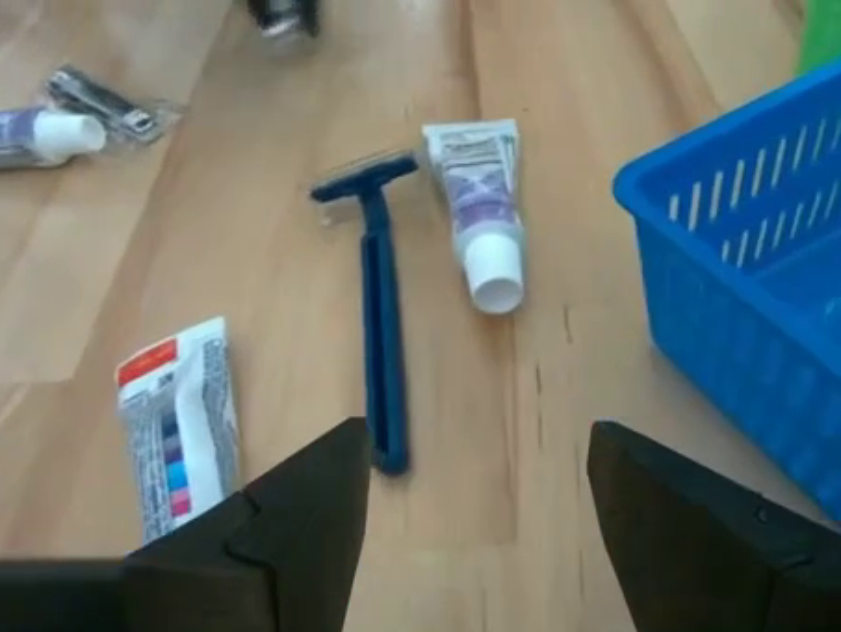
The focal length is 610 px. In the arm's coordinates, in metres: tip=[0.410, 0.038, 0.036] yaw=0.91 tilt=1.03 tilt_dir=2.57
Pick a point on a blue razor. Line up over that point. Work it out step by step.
Blue razor: pixel (381, 318)
Where the gripper would land: (506, 534)
Offset right in the picture ≈ -0.033 m
Offset up in the picture ≈ 0.065 m
Picture right, in the arm's axes = (cos(yaw), sin(yaw)) = (cos(0.91), sin(0.91)) = (0.614, 0.790)
Picture up, in the arm's axes = (-sin(yaw), cos(yaw)) = (-0.790, 0.614)
Move = offset right * picture right + offset up * picture up = -0.033 * (0.614, 0.790) + 0.065 * (-0.790, 0.614) = (-0.072, 0.014) m
Goal = tip + move = (0.410, 0.038) + (-0.072, 0.014) = (0.338, 0.052) m
Length of the move = sqrt((-0.072)^2 + 0.014^2) = 0.073 m
Lined up to begin with (within 0.02 m)? 0.073 >= 0.02, so no
